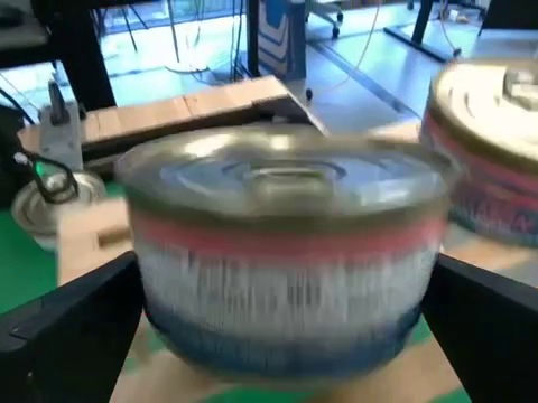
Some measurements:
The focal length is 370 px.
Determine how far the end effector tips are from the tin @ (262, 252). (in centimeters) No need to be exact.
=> 4 cm
